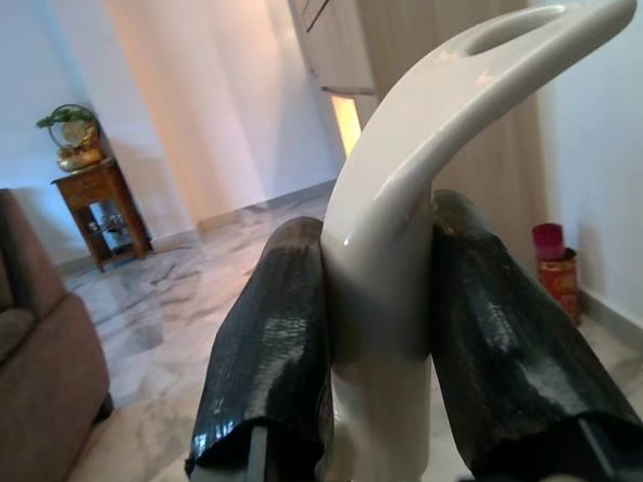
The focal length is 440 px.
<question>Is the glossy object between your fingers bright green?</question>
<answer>No, the glossy object between my fingers is white, not bright green.</answer>
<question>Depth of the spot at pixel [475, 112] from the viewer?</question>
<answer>6.1 cm.</answer>
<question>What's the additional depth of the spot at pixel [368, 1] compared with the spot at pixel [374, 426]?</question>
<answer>99.4 cm.</answer>
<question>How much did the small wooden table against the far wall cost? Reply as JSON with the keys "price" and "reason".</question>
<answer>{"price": null, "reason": "The photo doesn't show what the table cost, so I can't tell."}</answer>
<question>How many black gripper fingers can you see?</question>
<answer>I can see two black gripper fingers.</answer>
